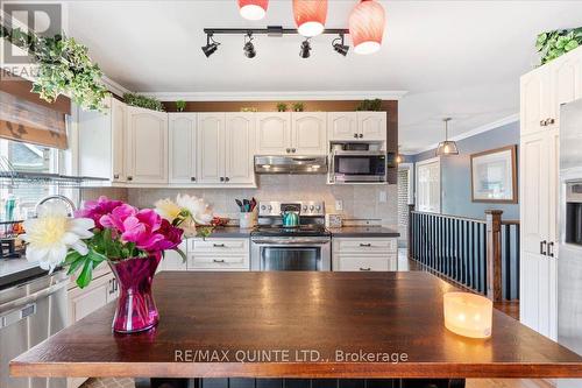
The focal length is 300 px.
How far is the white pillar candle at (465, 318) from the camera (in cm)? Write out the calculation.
Opposite edges: (443, 315), (492, 315)
Real size ≈ 14.2 cm
Size in pixels = 492 − 443 = 49 px
Depth = focal length × real size / size in pixels = 300 × 14.2 / 49 = 86.9 cm
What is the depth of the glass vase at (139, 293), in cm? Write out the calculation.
Opposite edges: (137, 256), (139, 332)
Real size ≈ 22.4 cm
Size in pixels = √((139 − 137)² + (332 − 256)²) = 76 px
Depth = focal length × real size / size in pixels = 300 × 22.4 / 76 = 88.4 cm
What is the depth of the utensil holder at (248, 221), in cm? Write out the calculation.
Opposite edges: (247, 212), (247, 229)
Real size ≈ 19.9 cm
Size in pixels = 229 − 212 = 17 px
Depth = focal length × real size / size in pixels = 300 × 19.9 / 17 = 351.2 cm
